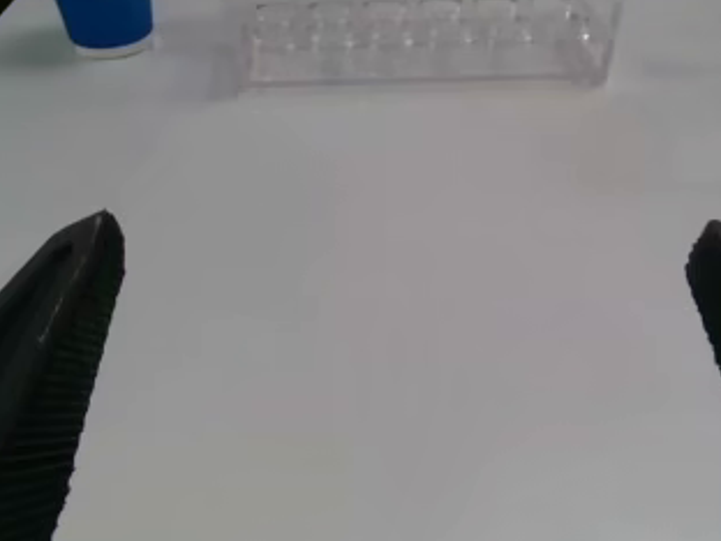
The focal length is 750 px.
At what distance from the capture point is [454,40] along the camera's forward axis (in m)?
0.464

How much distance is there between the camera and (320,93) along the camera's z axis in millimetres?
468

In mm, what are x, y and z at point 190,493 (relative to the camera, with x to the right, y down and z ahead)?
(-58, 76, 252)

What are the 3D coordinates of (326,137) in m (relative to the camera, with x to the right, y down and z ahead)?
(-0.020, -0.076, 0.429)

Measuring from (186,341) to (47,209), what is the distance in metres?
0.129

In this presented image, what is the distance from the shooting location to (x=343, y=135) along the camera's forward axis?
0.428m

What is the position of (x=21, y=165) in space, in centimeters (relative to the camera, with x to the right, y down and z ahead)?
(-19.0, -5.9, 41.2)

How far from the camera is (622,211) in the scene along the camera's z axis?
0.372 m

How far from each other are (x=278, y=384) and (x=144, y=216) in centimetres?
13.5

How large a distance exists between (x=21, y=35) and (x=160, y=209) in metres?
0.262

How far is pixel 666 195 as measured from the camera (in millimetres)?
382

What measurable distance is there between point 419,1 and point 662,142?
0.162 m

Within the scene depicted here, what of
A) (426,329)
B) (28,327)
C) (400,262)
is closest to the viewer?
(28,327)

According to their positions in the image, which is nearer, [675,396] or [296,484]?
[296,484]

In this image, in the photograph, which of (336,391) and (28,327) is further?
(336,391)

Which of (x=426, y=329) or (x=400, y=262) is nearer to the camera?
(x=426, y=329)

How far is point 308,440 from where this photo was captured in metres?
0.269

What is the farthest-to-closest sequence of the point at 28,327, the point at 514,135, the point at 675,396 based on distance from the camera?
the point at 514,135 → the point at 675,396 → the point at 28,327

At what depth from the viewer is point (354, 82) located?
0.476 m

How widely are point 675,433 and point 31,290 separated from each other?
241 millimetres

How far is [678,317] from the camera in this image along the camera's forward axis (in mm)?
315

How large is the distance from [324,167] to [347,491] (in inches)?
7.85

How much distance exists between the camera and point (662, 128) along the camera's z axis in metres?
0.432
